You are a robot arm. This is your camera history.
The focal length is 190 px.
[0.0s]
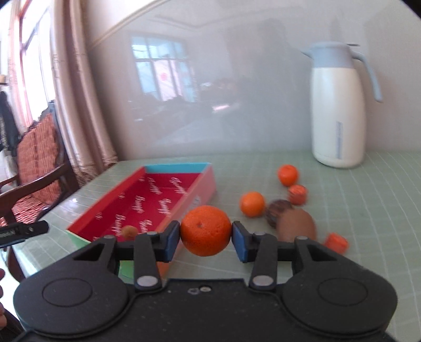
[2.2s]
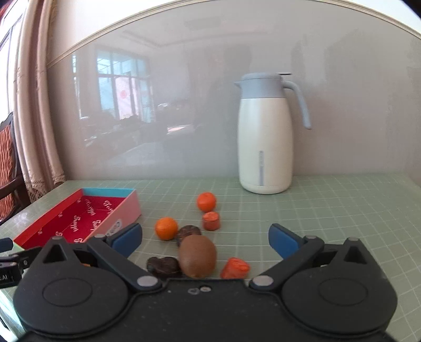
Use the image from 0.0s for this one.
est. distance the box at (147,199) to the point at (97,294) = 37.2 centimeters
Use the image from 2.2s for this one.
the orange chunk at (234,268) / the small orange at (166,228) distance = 13.4 centimeters
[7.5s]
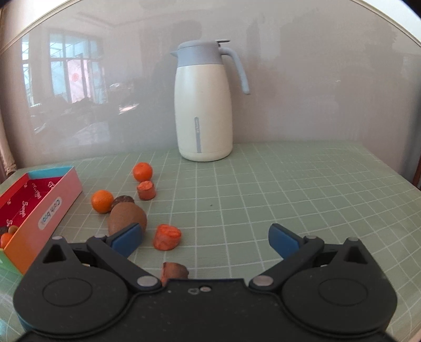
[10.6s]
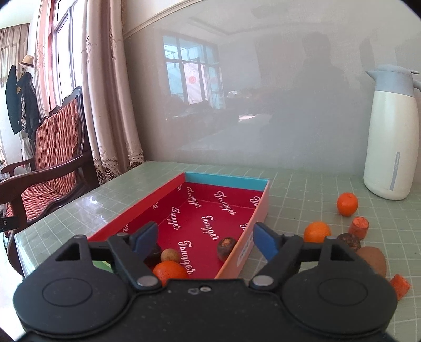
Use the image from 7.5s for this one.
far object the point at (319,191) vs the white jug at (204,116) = the white jug at (204,116)
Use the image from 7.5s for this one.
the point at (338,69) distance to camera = 42.6 centimeters
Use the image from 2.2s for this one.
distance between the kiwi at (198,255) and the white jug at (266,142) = 26.7 centimeters
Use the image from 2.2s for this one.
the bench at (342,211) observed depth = 31.9 centimeters
